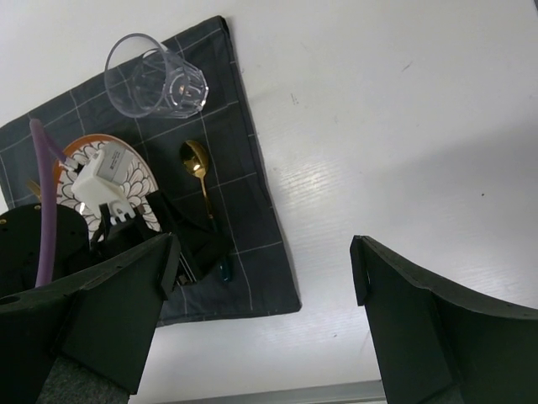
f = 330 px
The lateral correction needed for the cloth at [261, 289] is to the left.
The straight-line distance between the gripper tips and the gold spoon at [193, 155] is twenty-nine centimetres.
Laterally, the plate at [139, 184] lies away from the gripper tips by eighteen centimetres to the left.
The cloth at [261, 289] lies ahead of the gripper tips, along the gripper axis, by ten centimetres.
